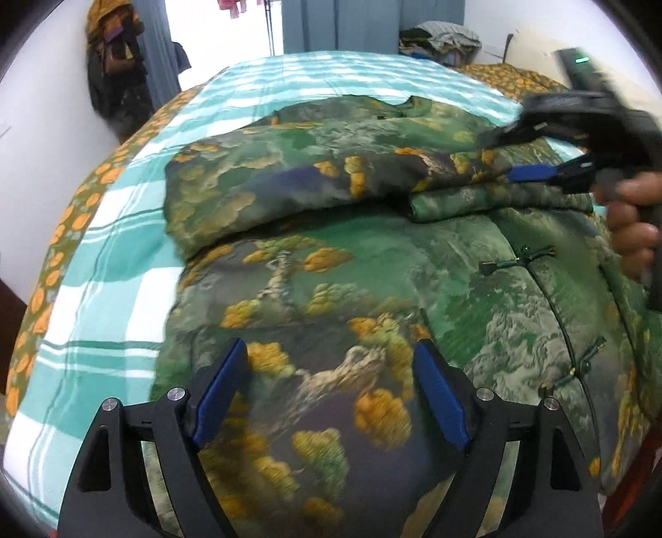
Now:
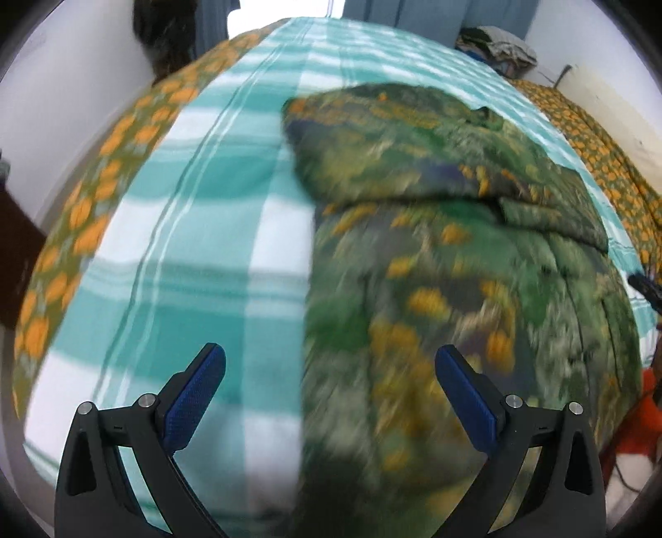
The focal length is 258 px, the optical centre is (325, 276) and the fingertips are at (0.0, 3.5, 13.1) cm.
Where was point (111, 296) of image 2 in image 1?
[53, 367]
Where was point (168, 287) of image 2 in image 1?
[83, 358]
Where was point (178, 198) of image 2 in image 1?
[95, 277]
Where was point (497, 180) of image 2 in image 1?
[382, 166]
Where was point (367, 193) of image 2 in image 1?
[200, 234]
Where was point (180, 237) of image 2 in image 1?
[92, 314]
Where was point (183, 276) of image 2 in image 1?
[92, 347]
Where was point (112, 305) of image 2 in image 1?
[54, 374]
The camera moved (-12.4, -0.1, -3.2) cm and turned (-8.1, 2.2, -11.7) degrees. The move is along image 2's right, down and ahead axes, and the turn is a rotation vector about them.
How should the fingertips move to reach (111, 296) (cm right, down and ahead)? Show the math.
Same point in image 1: (53, 367)
Lens distortion: too large to triangulate
Depth ≈ 16.8 cm
Right of the camera ≈ -18.9 cm
Down from the camera ≈ 1.8 cm
From the fingertips = (right, down, depth) - fingertips = (-18.9, 1.8, 16.8) - (0.0, 3.5, 13.1) = (-18.9, -1.7, 3.7) cm
Between the fingers? no
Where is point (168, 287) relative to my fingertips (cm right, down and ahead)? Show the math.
Same point in image 1: (83, 358)
Lens distortion: too large to triangulate
Depth ≈ 18.7 cm
Right of the camera ≈ -13.2 cm
Down from the camera ≈ 0.9 cm
From the fingertips = (right, down, depth) - fingertips = (-13.2, 0.9, 18.7) - (0.0, 3.5, 13.1) = (-13.2, -2.6, 5.6) cm
Between the fingers? no
